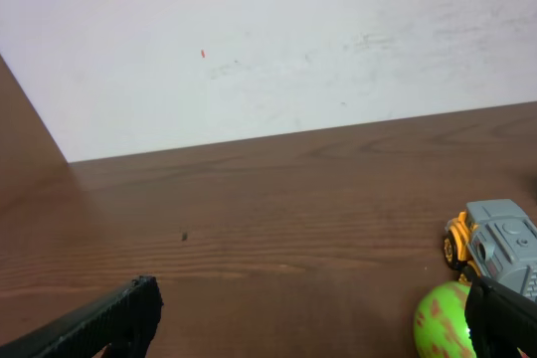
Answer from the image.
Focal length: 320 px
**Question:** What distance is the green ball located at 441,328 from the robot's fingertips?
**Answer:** 14.6cm

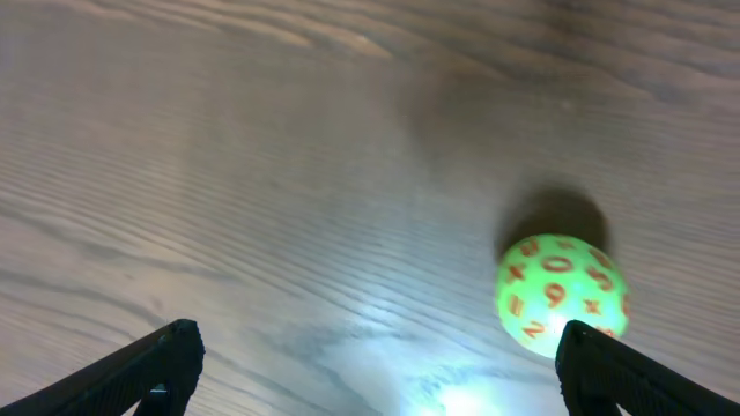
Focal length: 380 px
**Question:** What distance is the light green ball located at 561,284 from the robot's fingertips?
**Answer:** 12.2cm

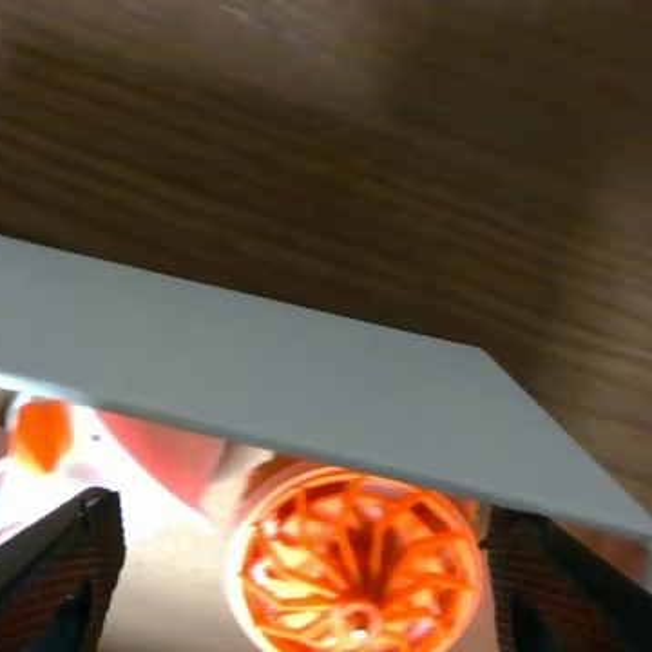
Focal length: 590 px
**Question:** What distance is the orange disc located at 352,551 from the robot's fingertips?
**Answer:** 2.2cm

